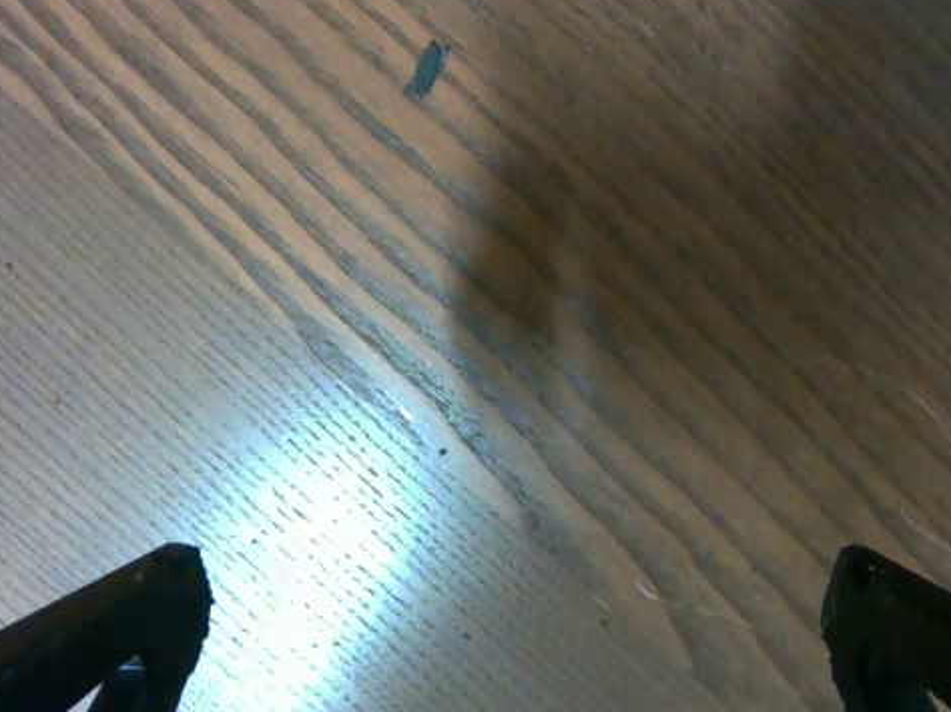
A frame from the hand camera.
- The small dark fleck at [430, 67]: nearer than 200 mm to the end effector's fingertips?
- Yes.
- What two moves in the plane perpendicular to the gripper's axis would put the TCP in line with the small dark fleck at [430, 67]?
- Left: 18 mm and up: 65 mm.
